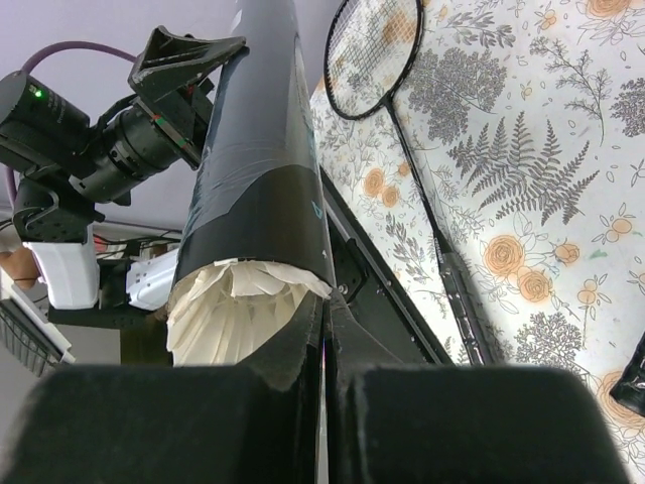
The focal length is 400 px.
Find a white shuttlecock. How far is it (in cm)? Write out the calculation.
Location: (234, 303)
Edge pixels: (169, 350), (287, 265)
Size in the image = sqrt((287 - 169)^2 + (350 - 265)^2) = 145 px
True size: about 5.4 cm
Distance = focal length * true size / size in the image = 400 * 5.4 / 145 = 14.9 cm
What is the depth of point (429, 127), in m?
0.47
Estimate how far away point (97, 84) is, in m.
0.61
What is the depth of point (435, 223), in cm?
43.4
